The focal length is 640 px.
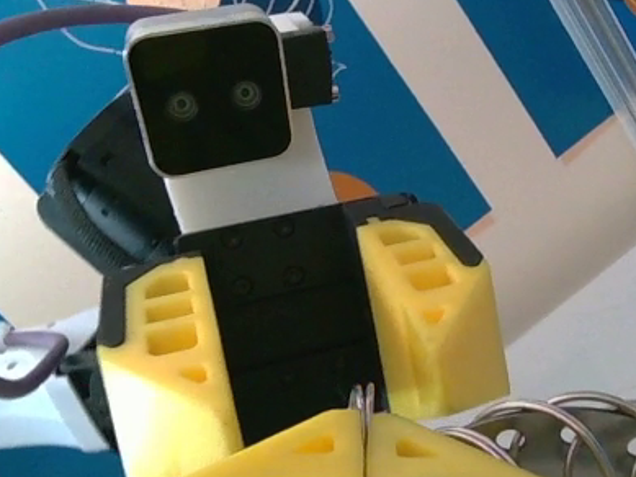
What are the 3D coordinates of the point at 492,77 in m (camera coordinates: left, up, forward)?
(-0.216, 0.199, 0.773)

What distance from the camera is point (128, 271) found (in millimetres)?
170

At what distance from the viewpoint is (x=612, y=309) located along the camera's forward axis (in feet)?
2.343

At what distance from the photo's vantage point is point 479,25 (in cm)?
75.6

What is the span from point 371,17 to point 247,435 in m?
0.633

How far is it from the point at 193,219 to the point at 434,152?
62.5cm

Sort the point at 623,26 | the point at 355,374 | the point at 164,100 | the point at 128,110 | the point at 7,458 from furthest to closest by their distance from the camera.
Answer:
the point at 7,458, the point at 623,26, the point at 128,110, the point at 355,374, the point at 164,100

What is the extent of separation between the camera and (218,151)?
0.622 feet

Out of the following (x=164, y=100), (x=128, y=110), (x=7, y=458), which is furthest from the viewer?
(x=7, y=458)

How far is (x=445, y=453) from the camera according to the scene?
78 millimetres

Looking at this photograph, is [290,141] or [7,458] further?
[7,458]

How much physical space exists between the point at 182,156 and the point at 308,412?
86 mm

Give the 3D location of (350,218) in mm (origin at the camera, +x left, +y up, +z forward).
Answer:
(-10, 6, 184)

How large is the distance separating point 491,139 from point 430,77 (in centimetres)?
11.1

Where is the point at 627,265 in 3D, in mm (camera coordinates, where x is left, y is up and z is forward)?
(-377, -33, 759)

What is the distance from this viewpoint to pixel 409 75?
2.489 ft

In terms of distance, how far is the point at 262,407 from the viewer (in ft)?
0.644

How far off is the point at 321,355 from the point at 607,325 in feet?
1.952

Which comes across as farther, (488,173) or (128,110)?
(488,173)

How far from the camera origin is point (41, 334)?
350 millimetres

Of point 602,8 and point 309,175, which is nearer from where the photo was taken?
point 309,175

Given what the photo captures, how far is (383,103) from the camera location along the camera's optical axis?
2.498 feet

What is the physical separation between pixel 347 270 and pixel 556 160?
2.268 ft
